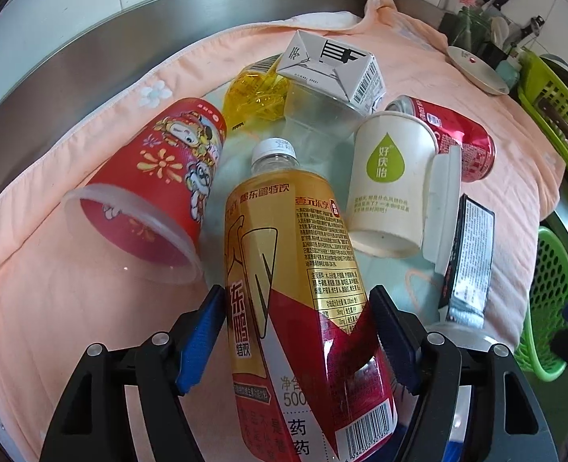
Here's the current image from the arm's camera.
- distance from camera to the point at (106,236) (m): 0.142
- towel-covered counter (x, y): (436,75)
